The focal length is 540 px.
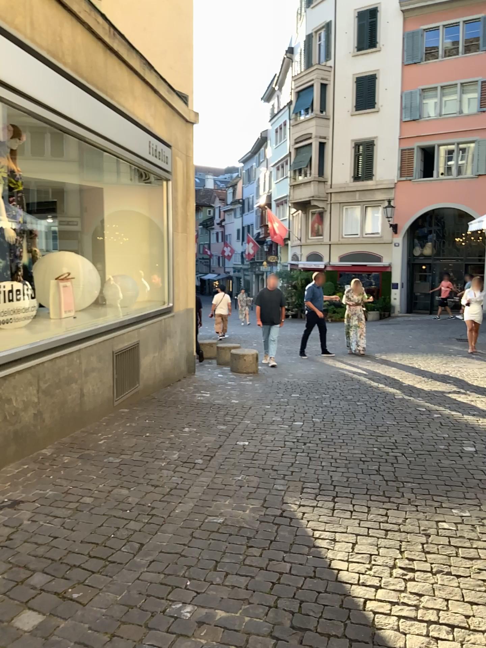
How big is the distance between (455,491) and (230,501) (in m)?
1.54

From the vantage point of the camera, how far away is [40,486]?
349cm

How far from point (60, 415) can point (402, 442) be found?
295 centimetres

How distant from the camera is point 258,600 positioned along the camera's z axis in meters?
2.34

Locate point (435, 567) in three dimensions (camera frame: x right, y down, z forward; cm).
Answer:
(95, 123, 266)

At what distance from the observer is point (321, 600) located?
2.35m

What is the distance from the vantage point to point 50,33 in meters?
4.34

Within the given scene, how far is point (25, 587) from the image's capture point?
2.34 metres

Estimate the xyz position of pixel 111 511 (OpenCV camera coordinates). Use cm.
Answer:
(-77, 115, 319)

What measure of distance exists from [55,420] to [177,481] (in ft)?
4.50

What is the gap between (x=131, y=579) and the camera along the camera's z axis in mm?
2473

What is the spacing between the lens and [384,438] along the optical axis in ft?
15.9

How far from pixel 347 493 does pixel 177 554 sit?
4.44 ft

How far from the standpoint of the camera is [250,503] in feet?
11.2

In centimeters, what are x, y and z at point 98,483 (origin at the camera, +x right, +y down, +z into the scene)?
(-96, 111, 362)

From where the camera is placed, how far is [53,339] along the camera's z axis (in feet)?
14.6
